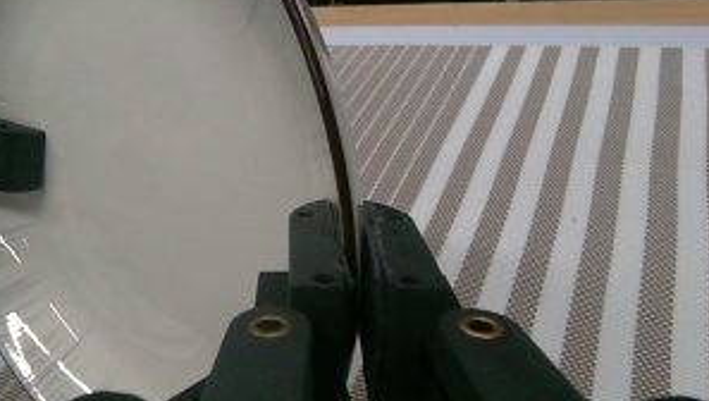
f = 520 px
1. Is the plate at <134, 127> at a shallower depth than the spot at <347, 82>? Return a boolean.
True
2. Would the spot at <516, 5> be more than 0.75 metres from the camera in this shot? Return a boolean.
False
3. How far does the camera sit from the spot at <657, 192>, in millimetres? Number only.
248
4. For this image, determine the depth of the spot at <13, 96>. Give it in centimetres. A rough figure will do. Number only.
17
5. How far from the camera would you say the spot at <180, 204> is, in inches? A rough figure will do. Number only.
6
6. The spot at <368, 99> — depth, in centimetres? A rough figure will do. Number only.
36
